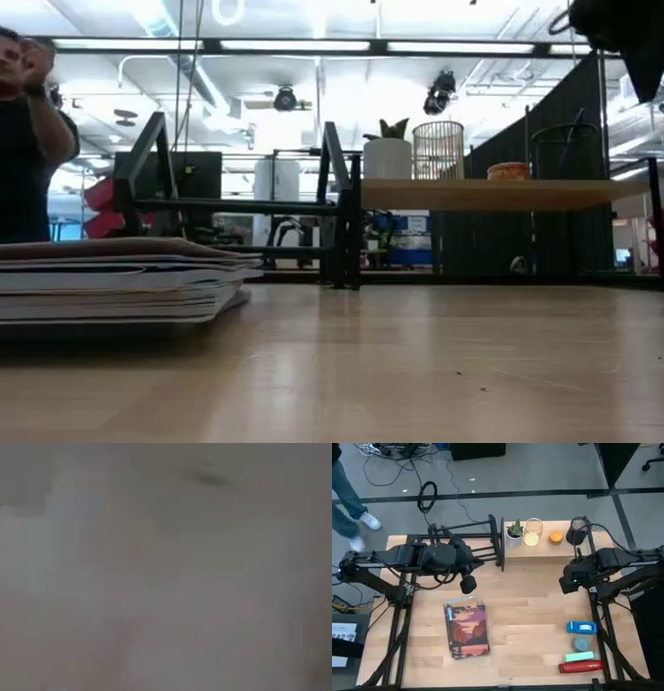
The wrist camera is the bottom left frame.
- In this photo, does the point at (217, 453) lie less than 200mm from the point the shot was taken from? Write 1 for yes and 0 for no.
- 0
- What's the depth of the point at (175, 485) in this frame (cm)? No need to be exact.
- Close to 28cm.
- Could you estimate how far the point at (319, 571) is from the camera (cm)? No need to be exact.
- Estimated at 29cm.
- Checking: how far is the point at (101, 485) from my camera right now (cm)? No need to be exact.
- The point at (101, 485) sits about 28cm away.
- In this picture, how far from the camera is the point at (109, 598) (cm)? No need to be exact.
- Somewhere near 29cm.
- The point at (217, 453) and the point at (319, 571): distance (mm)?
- Estimated: 84mm.
